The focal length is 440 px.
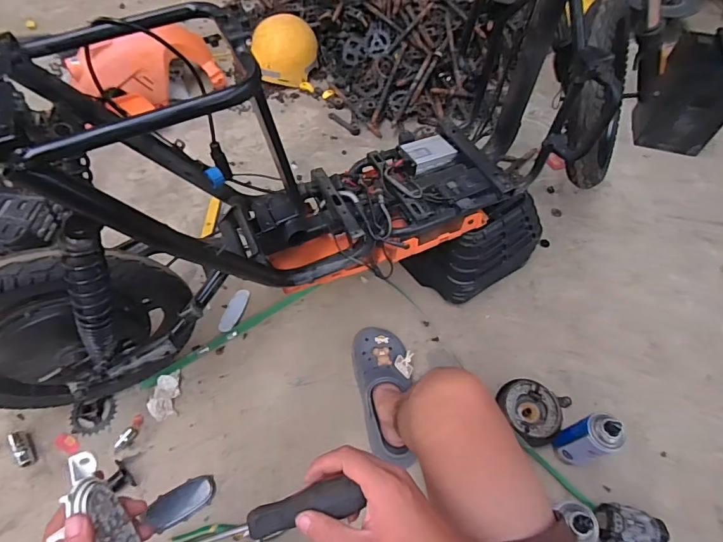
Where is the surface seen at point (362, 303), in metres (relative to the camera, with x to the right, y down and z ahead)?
(0.003, 0.076, 1.014)

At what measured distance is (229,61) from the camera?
1.510 m

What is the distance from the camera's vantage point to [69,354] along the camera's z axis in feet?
2.319

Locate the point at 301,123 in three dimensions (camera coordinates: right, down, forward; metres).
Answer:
(-0.187, -0.460, 1.358)

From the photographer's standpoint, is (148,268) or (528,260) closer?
(148,268)

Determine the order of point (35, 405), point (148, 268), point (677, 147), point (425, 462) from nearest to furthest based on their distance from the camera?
point (425, 462), point (148, 268), point (35, 405), point (677, 147)

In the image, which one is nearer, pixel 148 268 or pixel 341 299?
pixel 148 268

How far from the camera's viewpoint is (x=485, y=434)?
0.424 m

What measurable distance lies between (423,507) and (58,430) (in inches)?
32.13

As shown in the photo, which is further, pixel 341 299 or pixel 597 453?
pixel 341 299

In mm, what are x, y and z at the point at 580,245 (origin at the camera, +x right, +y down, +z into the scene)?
(572, -66, 1144)

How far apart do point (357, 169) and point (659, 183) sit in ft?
2.943

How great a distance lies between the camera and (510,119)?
32.45 inches

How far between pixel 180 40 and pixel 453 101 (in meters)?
0.844

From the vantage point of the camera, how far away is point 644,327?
101.4cm

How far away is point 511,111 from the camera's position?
0.810 metres

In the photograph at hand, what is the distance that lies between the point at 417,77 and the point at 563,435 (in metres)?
1.056

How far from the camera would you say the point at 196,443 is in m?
0.847

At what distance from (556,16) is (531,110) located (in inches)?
31.83

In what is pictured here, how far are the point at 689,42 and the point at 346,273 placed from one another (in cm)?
117.1

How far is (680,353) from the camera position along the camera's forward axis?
38.59 inches

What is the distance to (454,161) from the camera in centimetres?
90.1

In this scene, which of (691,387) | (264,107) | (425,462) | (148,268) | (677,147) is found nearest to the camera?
(425,462)
